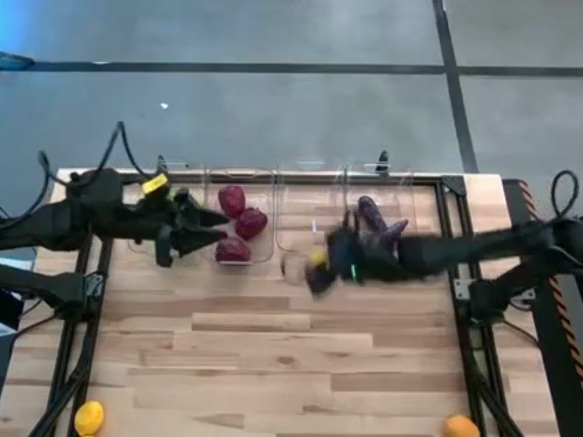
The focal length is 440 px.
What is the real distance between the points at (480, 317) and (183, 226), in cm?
65.6
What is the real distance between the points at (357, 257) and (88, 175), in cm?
42.2
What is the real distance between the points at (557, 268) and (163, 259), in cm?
60.0
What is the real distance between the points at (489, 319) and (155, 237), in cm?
70.7
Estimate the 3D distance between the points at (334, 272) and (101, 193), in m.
0.446
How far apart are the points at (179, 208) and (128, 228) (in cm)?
10.0
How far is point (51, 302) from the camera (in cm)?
89.7
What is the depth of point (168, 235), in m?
0.611
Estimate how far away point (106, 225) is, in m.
0.672
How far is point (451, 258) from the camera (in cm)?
69.7
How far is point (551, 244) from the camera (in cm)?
64.7
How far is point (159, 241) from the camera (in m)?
0.611
